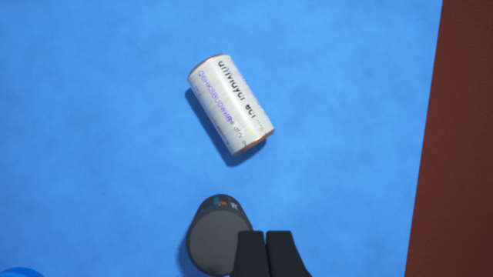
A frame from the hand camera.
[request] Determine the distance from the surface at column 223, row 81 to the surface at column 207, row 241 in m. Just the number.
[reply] 0.182
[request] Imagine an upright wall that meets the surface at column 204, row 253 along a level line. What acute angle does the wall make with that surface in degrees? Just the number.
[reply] 90
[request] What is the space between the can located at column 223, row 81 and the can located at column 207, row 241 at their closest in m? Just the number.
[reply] 0.053
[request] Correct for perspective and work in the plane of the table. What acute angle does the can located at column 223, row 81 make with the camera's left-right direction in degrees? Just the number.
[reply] 58
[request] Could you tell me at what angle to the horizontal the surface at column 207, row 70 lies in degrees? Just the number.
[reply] 12
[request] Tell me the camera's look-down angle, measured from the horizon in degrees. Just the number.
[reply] 82
